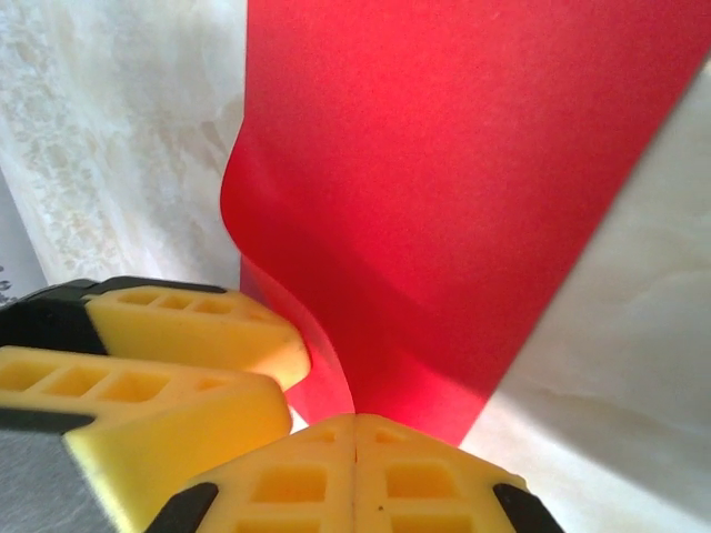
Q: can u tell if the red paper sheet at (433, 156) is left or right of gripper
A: right
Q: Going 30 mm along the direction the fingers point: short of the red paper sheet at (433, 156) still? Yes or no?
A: no
